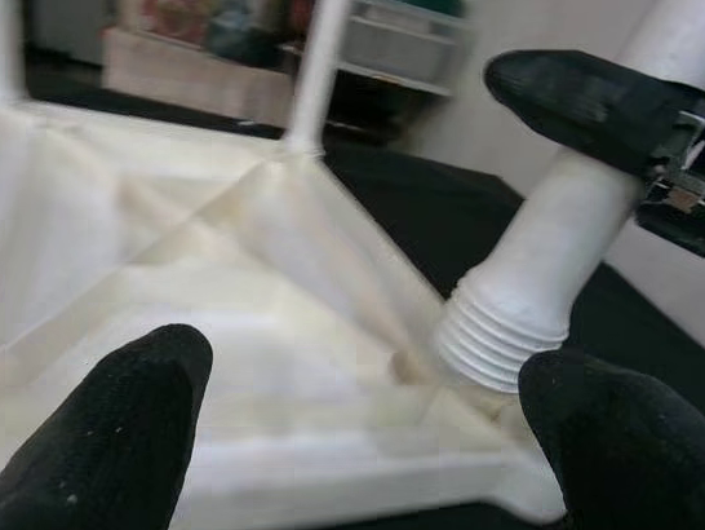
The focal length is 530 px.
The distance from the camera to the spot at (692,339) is 0.618 m.
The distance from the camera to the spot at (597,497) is 0.075 m.
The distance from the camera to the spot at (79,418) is 0.065 m.
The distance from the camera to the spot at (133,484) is 0.064 m.
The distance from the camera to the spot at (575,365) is 0.092 m.
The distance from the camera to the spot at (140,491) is 0.065 m.
